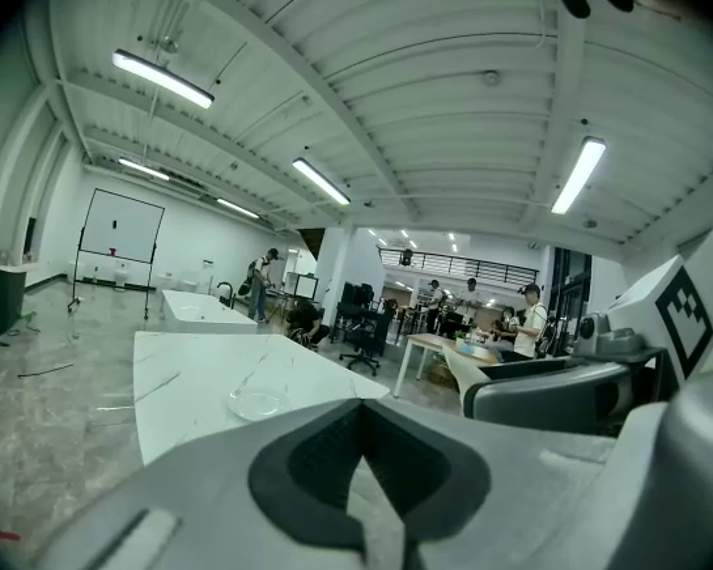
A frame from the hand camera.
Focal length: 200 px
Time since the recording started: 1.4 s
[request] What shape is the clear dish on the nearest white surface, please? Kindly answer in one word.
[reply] Round
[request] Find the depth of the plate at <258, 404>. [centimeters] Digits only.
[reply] 41
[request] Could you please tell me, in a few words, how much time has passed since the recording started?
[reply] 1.4 seconds
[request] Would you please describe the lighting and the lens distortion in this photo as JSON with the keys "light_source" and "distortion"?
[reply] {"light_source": "ceiling lights", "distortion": "fisheye"}
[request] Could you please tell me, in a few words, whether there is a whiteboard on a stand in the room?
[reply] Yes, there is.
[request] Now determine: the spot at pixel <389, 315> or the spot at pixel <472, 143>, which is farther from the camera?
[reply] spot at pixel <389, 315>
